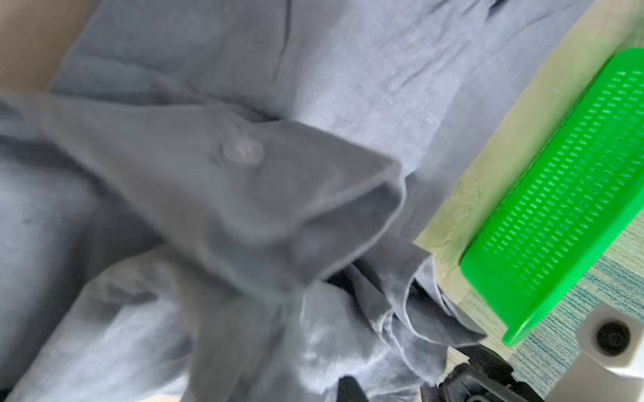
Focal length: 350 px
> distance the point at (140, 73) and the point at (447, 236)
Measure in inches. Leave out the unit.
14.8
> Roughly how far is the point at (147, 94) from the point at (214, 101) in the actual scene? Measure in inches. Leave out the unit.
0.8
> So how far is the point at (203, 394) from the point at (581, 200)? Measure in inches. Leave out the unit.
17.7
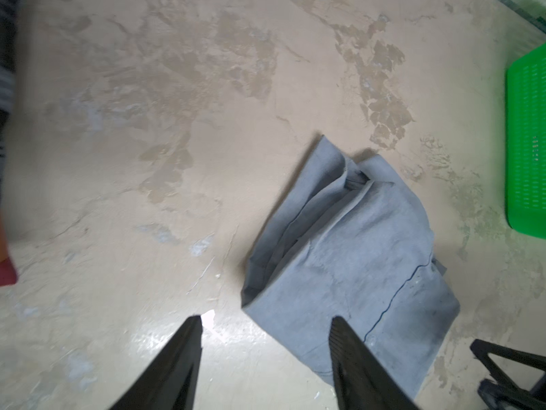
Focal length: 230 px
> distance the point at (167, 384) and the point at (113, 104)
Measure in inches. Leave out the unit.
8.9
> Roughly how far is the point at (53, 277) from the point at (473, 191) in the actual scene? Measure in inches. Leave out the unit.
23.0
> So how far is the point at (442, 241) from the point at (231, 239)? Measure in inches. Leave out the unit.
13.6
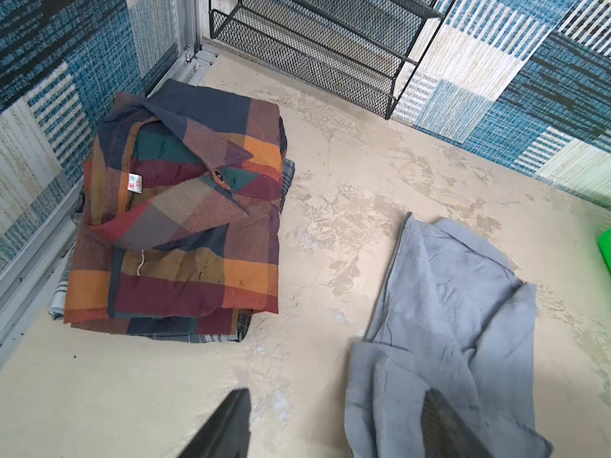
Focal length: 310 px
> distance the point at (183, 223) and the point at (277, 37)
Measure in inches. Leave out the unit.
15.8
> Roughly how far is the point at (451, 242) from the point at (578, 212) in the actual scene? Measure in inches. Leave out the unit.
16.9
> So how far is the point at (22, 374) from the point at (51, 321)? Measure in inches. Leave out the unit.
1.9
